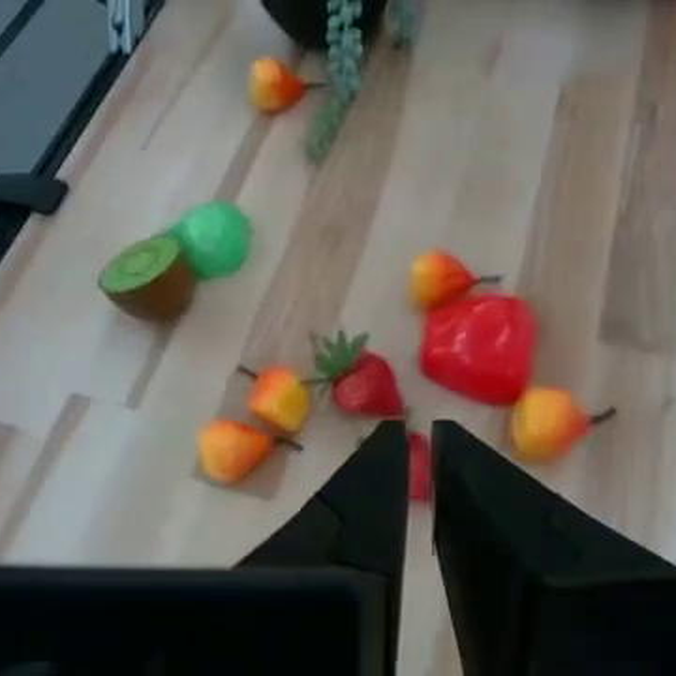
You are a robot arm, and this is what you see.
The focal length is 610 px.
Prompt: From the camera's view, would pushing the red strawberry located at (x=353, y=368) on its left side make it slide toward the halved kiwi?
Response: no

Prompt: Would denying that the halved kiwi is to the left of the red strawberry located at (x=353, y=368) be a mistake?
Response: yes

